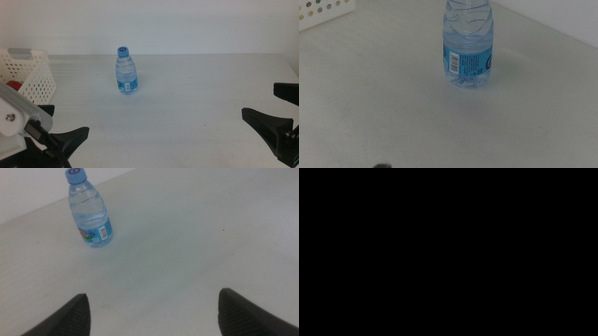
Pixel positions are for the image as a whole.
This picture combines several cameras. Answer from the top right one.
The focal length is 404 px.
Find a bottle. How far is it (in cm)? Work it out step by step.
Pixel: (468, 24)
Edges: (443, 23), (493, 23)
Size in the image = 493 - 443 = 50 px
Actual size ≈ 6.2 cm
Distance from the camera = focal length · actual size / size in the image = 404 · 6.2 / 50 = 50.1 cm
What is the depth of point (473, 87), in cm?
55.0
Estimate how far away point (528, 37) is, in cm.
65.8
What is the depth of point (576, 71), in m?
0.598
